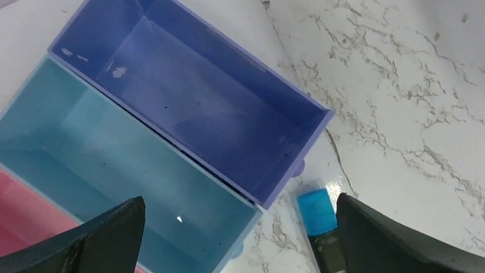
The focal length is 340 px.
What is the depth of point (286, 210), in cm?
28.5
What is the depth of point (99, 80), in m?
0.27
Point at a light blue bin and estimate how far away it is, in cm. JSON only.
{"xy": [69, 141], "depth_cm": 27.7}
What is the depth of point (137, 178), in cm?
28.1
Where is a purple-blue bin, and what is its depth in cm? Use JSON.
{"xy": [248, 126], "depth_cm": 27.8}
